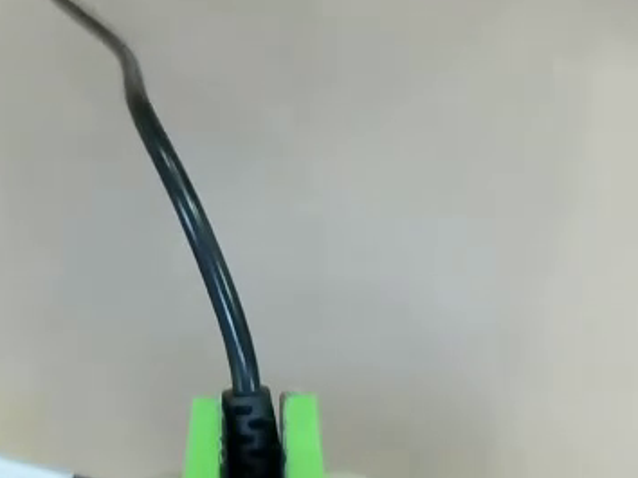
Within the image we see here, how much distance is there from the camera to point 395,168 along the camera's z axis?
41.5cm

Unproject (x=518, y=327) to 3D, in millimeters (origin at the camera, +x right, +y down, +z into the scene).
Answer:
(129, 56, 407)

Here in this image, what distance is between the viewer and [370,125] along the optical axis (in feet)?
1.368

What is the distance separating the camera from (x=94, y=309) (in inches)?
16.04

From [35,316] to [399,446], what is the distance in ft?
0.838

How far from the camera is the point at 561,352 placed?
405 millimetres

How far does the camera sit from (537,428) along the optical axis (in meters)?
0.401

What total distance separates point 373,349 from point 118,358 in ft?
0.542

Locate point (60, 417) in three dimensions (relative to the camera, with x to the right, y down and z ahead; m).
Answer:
(-0.171, 0.120, 0.401)

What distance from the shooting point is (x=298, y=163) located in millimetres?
415

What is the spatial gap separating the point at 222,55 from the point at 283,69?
0.042 m

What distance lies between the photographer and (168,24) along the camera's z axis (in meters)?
0.422

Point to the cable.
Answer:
(184,201)

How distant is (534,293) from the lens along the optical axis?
0.408 metres

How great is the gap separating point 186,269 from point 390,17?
0.216 m
